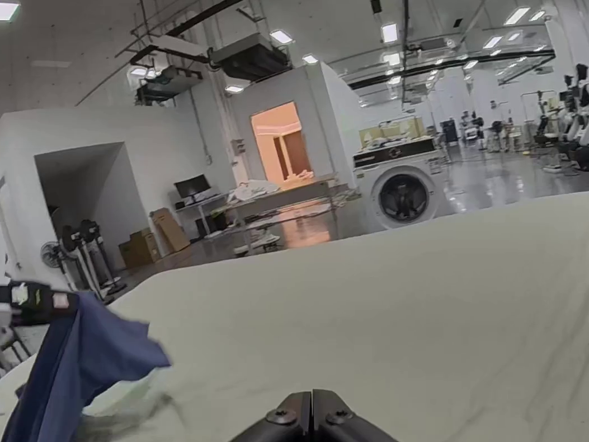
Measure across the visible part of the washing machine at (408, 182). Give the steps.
Real span ≈ 62.4 cm
Endpoints: (360, 193), (446, 174)
Span in the image = √((446 - 360)² + (193 - 174)²) = 88 px
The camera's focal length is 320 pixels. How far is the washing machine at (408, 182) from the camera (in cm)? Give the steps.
Distance = focal length · real span / span in the image = 320 · 62.4 / 88 = 226.9 cm
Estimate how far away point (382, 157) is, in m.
2.097
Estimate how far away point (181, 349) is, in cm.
64.6
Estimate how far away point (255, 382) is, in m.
0.484
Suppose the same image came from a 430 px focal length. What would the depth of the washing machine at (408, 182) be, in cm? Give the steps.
Distance = focal length · real span / span in the image = 430 · 62.4 / 88 = 304.9 cm
